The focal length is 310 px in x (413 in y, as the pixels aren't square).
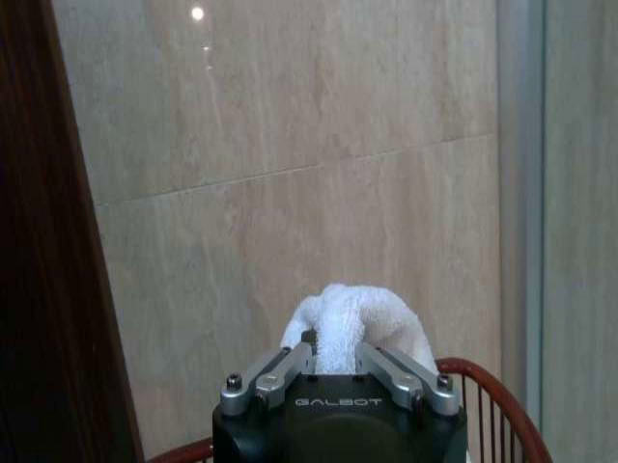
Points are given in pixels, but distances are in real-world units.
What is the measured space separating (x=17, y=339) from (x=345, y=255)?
0.354 m

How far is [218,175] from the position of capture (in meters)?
0.353

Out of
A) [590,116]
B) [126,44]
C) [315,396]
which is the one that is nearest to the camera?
[315,396]

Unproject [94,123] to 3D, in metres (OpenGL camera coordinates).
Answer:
(-0.226, 0.087, -0.323)

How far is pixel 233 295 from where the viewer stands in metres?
0.371

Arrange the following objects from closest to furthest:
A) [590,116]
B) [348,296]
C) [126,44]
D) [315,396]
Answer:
[315,396]
[348,296]
[126,44]
[590,116]

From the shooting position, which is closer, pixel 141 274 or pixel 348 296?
pixel 348 296

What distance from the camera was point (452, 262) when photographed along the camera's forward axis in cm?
42.1

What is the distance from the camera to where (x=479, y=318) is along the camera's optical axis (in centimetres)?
43.5

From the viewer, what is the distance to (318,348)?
0.178 metres

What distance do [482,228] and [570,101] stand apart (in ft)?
0.599

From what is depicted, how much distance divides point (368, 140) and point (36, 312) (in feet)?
1.255

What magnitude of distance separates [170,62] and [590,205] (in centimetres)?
58.7

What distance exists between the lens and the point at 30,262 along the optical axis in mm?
307

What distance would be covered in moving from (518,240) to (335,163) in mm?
245

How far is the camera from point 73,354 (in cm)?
32.4

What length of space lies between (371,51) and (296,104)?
0.333 feet

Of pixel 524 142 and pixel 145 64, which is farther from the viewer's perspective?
pixel 524 142

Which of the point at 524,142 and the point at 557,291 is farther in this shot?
the point at 557,291

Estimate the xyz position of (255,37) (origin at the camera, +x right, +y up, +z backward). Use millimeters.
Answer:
(-62, 165, -344)

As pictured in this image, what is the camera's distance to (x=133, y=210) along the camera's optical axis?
0.339 metres

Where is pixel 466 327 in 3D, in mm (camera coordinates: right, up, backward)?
(217, -96, -436)

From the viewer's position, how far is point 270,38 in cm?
34.8
